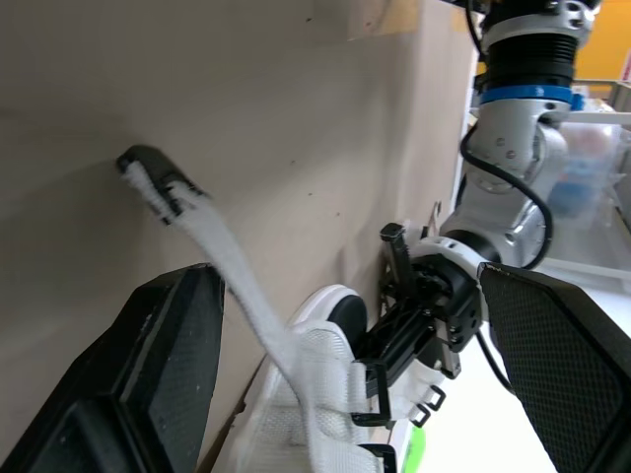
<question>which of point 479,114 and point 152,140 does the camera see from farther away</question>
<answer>Point 479,114.</answer>
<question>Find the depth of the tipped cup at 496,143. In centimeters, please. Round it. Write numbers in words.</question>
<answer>No tipped cup in view.</answer>
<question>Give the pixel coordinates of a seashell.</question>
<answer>Can't see any seashell.</answer>
